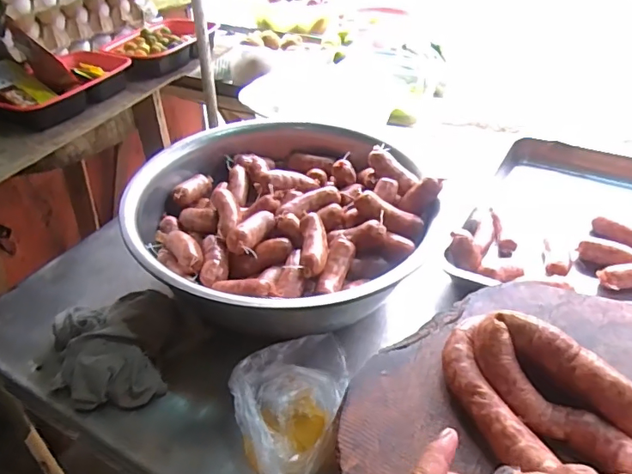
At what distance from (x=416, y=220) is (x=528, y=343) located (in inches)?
8.40

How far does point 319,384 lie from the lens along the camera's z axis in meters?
0.499

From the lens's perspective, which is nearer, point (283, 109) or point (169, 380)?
point (169, 380)

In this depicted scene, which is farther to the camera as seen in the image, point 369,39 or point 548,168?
point 369,39

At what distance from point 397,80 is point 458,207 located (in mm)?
445

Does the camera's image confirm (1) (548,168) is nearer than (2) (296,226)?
No

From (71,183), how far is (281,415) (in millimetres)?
959

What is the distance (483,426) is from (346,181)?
355mm

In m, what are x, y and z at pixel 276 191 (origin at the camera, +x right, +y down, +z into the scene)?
(-0.050, -0.056, 0.613)

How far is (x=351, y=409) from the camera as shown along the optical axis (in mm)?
386

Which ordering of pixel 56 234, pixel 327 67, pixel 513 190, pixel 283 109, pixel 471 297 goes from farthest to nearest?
pixel 56 234, pixel 327 67, pixel 283 109, pixel 513 190, pixel 471 297

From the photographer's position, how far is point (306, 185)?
640 mm

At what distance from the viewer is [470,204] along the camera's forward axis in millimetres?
746

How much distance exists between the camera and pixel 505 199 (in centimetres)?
76.4

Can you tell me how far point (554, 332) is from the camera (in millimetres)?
388

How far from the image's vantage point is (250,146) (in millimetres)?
746

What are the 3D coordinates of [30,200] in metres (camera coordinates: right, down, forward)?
(-0.675, -0.086, 1.126)

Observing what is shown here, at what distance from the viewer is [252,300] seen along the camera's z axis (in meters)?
0.453

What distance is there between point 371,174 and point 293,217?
0.136 metres

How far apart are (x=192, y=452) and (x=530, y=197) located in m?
0.601

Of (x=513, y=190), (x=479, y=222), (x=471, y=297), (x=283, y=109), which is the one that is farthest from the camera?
(x=283, y=109)

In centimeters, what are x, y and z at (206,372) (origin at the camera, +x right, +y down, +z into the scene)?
(-12.0, 14.8, 53.7)

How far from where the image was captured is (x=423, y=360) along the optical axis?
0.424 metres
